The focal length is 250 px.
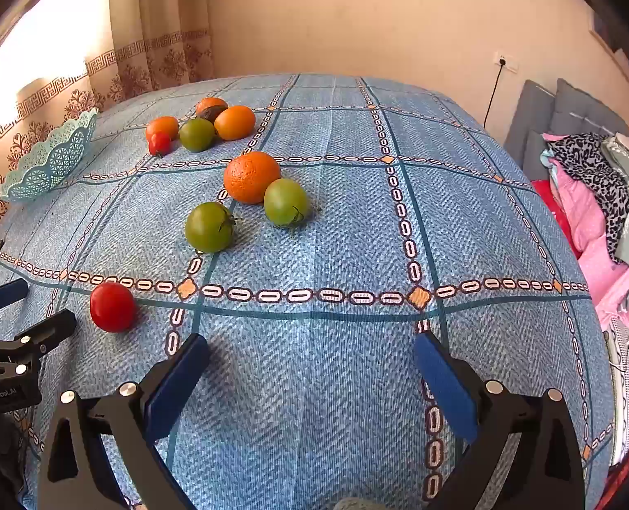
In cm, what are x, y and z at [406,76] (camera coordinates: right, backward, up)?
(47.1, -99.1, 91.2)

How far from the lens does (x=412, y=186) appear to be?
0.592 feet

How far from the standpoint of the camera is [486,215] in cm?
16.2

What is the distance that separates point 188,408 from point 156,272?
8.3cm

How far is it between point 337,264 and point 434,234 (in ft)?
0.224

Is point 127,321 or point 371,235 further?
point 371,235

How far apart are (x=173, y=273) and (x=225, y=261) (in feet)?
0.110

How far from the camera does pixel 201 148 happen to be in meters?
0.217

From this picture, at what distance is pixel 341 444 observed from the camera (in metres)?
0.083

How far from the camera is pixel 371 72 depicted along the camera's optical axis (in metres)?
1.006

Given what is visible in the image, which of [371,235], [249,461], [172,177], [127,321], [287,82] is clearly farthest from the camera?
[287,82]

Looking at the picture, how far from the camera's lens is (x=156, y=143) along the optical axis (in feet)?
0.690

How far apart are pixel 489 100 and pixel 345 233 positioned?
1542mm

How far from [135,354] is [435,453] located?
0.155 meters

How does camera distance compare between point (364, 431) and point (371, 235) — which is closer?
point (364, 431)

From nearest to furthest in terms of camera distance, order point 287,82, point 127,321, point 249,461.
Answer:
point 249,461 < point 127,321 < point 287,82

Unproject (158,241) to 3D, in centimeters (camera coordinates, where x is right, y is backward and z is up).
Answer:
(-10.6, -14.9, 1.0)

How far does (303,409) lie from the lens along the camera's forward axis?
9.3 cm

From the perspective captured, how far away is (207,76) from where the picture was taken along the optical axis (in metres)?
0.973

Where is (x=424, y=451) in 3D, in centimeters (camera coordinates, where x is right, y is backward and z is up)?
(4.8, -7.7, -8.5)

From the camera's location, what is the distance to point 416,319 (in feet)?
0.386

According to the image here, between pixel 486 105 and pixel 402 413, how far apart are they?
5.250 ft

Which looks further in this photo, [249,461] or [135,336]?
[135,336]
